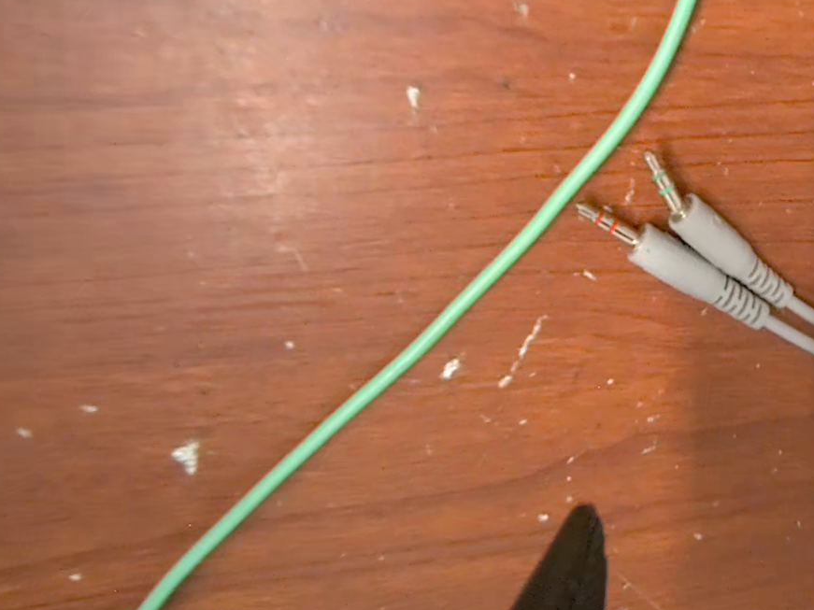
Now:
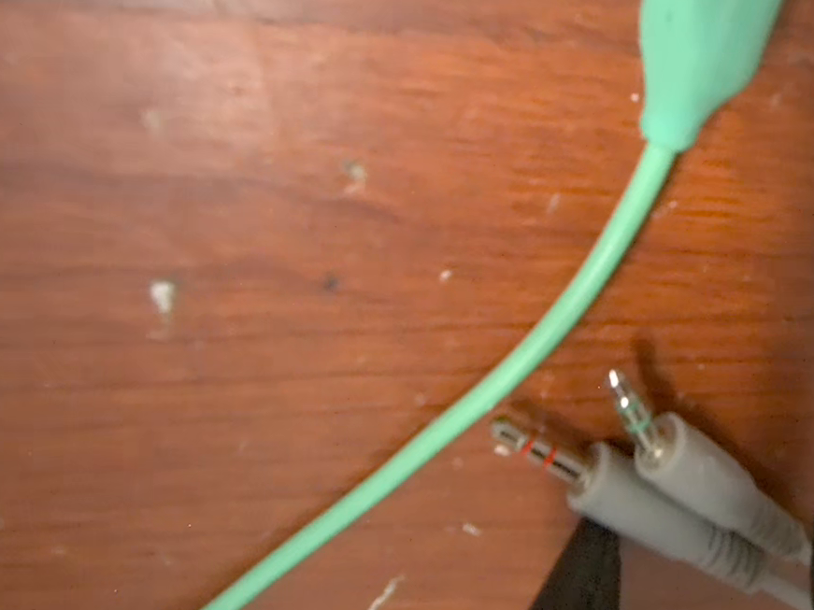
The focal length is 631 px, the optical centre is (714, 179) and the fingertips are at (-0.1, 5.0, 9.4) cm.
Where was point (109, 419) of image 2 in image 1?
[377, 186]
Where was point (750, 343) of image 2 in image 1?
[760, 121]
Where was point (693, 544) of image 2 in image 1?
[713, 288]
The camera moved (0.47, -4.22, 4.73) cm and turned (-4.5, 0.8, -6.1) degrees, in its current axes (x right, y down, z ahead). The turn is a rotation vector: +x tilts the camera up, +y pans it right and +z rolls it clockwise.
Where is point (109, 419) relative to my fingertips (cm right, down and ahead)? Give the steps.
In image 1: (377, 186)
Lens distortion: small
With the camera's turn undone = (377, 186) rotated by (4.5, -0.8, 6.1) degrees = (368, 100)
Disparity in y = 100 - 419 = -319 px
Pixels from centre = 100 - 179 = -79 px
Depth = (focal length * move down - pixels from centre * move ahead) / disparity = (631 * (-4.22) - (-79) * 4.73) / (-319) = (-2662.82 - (-373.67)) / (-319) = -2289.15 / (-319) = 7.2 cm
Right of the camera = (x - centre x) * depth / focal length = (109 - 714) * 7.2 / 631 = -6.9 cm
Down from the camera = (y - centre y) * depth / focal length = (419 - 179) * 7.2 / 631 = 2.7 cm
Offset = (right, down, depth) - fingertips = (-6.9, 2.7, 7.2) - (-0.1, 5.0, 9.4) = (-6.8, -2.3, -2.2) cm
Would the fingertips close on that exact spot? no
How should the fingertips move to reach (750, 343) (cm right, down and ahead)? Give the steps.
In image 1: (760, 121)
Lens distortion: small
With the camera's turn undone = (760, 121) rotated by (4.5, -0.8, 6.1) degrees = (760, 76)
Disparity in y = 76 - 343 = -267 px
Pixels from centre = 76 - 179 = -103 px
Depth = (focal length * move down - pixels from centre * move ahead) / disparity = (631 * (-4.22) - (-103) * 4.73) / (-267) = (-2662.82 - (-487.19)) / (-267) = -2175.63 / (-267) = 8.1 cm
Right of the camera = (x - centre x) * depth / focal length = (750 - 714) * 8.1 / 631 = 0.5 cm
Down from the camera = (y - centre y) * depth / focal length = (343 - 179) * 8.1 / 631 = 2.1 cm
Offset = (right, down, depth) - fingertips = (0.5, 2.1, 8.1) - (-0.1, 5.0, 9.4) = (0.6, -2.9, -1.3) cm
Would the fingertips close on that exact spot? no
